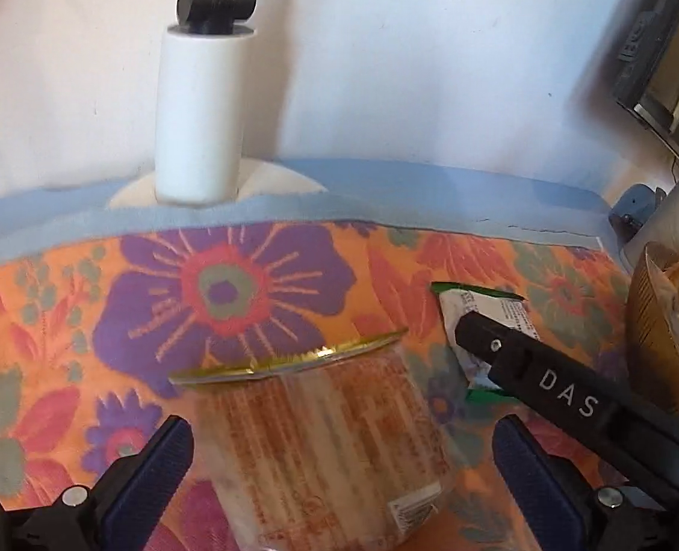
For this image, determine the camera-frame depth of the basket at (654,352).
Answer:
15.2 cm or so.
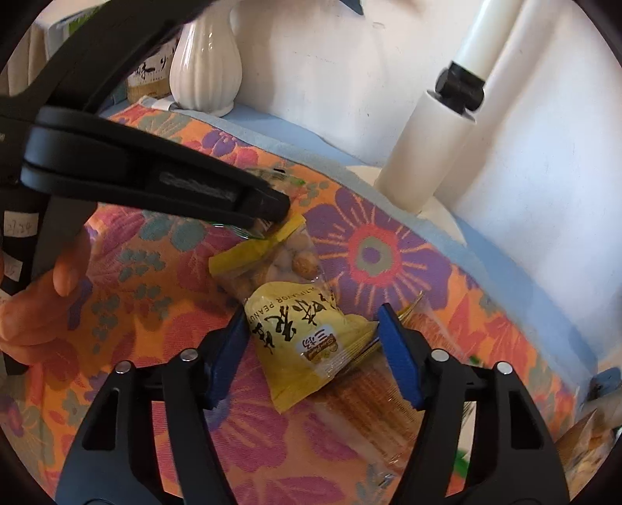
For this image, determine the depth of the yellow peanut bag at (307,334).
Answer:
9.3 cm or so.
